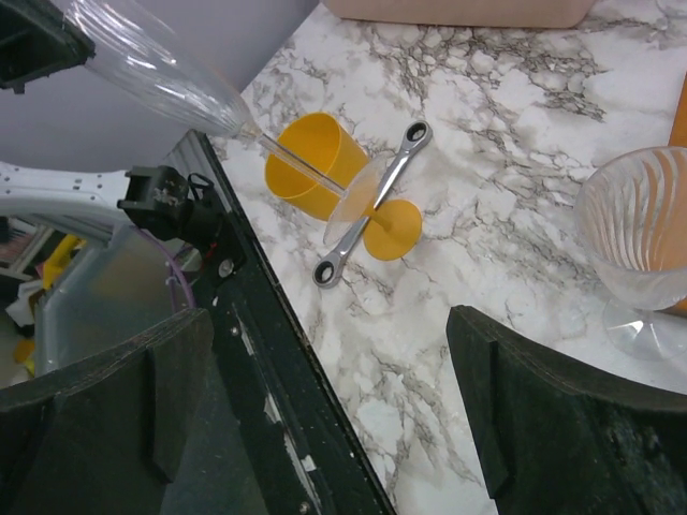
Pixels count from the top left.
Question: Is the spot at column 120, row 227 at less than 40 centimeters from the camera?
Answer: no

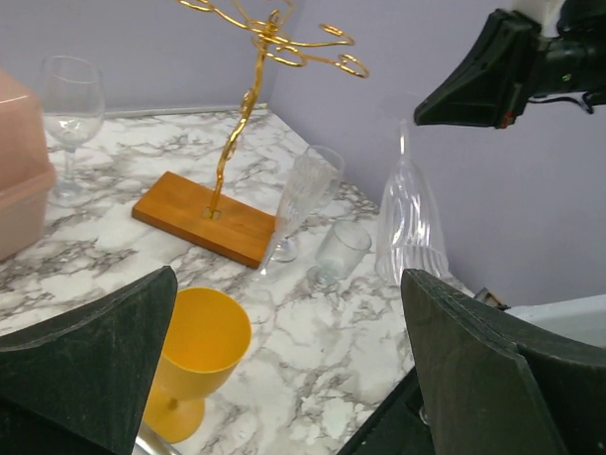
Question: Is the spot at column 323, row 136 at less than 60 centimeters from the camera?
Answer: no

